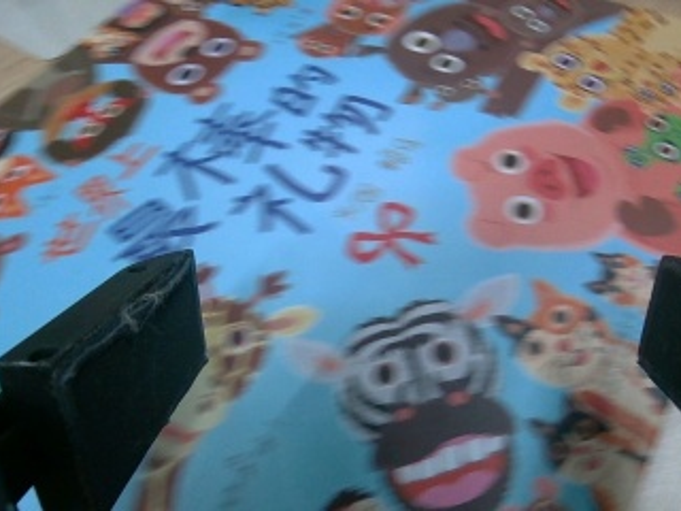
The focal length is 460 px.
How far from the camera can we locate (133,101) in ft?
0.631

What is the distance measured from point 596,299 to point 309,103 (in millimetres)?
119

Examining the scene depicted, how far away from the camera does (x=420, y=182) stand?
149 mm

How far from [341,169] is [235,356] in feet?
0.227

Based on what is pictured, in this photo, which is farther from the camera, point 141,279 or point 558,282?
point 558,282

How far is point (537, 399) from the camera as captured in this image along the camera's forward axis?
111 mm

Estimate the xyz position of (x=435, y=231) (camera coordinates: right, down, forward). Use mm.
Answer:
(29, -7, 139)

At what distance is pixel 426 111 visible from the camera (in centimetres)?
16.4

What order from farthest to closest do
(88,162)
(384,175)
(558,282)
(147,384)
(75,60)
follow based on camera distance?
(75,60)
(88,162)
(384,175)
(558,282)
(147,384)

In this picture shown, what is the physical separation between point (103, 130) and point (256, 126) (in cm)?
6.2

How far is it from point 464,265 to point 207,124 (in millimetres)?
110

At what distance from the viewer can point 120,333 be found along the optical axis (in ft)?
0.219

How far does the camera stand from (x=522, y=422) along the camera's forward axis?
109mm

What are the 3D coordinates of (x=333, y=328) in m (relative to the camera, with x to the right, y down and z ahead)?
(-0.002, 0.020, 0.129)

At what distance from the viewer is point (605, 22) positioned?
0.577ft

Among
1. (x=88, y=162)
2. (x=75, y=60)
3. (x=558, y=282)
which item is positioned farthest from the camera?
(x=75, y=60)

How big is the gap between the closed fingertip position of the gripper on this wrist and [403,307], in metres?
0.018

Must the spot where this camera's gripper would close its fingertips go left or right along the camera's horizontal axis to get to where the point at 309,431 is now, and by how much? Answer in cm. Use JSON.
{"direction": "left", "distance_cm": 2.7}

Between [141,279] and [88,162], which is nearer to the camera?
[141,279]

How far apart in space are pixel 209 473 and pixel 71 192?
11.3 centimetres

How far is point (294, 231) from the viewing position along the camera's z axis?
147mm

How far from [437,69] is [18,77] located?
0.661 ft

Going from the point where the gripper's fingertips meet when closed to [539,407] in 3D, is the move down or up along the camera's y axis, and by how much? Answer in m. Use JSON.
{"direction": "down", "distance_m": 0.030}

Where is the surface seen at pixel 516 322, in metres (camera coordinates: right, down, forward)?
(0.047, 0.018, 0.121)

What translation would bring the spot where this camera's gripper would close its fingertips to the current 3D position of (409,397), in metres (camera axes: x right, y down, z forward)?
(-0.001, 0.028, 0.004)

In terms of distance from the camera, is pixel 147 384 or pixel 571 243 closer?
pixel 147 384

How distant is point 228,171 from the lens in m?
0.163
